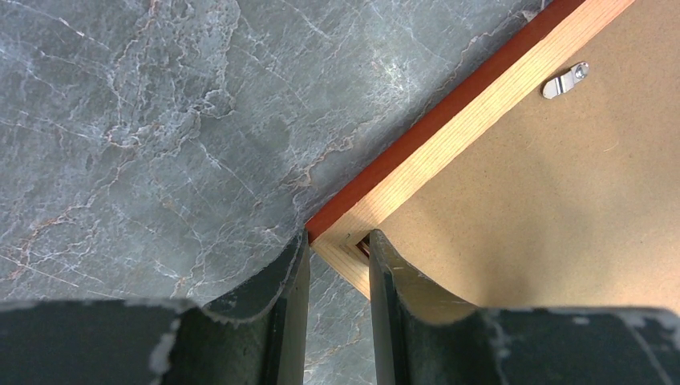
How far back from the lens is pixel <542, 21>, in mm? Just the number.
135
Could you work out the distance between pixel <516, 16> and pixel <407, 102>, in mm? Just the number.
56
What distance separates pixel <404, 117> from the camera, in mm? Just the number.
147
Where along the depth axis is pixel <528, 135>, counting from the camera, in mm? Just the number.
154
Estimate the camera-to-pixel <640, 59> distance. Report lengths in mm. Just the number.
152
